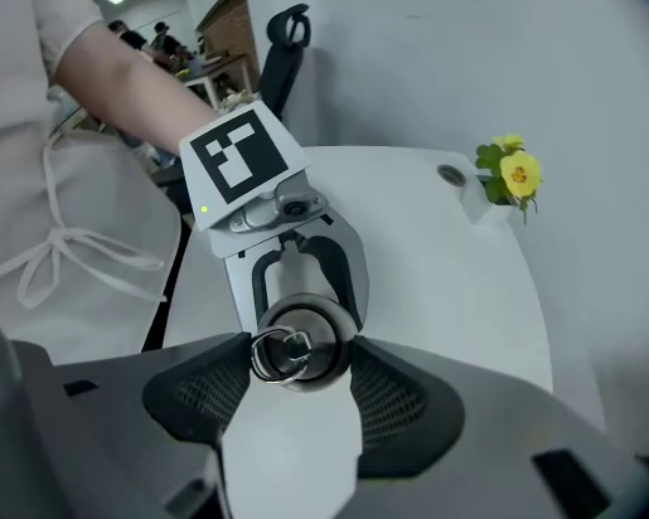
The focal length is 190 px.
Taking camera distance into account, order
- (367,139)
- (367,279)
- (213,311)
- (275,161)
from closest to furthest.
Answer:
1. (275,161)
2. (367,279)
3. (213,311)
4. (367,139)

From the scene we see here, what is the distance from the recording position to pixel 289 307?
0.098 meters

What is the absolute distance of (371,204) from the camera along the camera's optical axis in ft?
1.019

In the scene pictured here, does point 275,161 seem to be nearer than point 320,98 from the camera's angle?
Yes

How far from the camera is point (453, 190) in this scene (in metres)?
0.331

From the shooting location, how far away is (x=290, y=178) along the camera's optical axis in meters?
0.127

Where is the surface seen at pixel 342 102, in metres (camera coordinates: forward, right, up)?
(0.747, 0.100, 0.751)

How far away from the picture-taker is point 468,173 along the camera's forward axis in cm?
35.8

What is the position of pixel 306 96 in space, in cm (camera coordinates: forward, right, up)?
(88.5, -8.5, 95.3)

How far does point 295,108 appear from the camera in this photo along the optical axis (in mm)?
973

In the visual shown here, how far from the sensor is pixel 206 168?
106 mm

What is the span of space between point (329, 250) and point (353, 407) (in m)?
0.184

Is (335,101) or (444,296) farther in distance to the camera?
(335,101)

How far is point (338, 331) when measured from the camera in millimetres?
97

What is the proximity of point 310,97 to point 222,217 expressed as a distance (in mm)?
1195

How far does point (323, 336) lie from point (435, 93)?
69.4cm

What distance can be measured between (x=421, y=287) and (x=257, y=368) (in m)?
0.236
